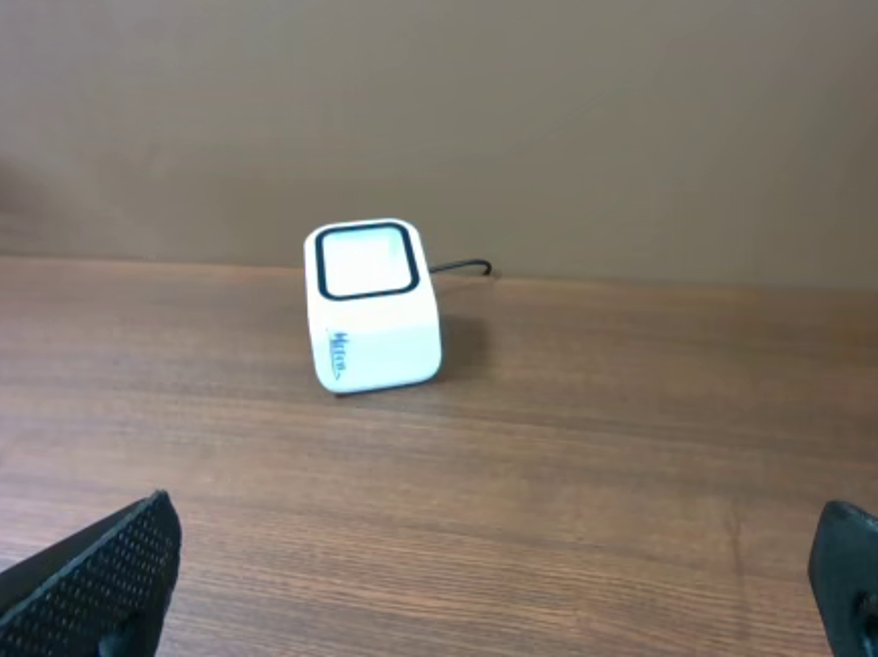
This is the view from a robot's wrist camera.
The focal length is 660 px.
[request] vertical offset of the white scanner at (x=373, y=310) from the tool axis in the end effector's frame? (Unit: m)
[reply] Down: 0.133 meters.
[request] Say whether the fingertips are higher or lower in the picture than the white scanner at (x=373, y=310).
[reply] Lower.
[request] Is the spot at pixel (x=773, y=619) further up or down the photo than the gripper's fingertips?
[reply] Down.
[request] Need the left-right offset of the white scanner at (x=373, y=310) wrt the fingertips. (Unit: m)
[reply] Left: 0.088 meters.
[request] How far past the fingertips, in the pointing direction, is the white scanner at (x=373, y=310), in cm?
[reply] Approximately 34.3 centimeters.
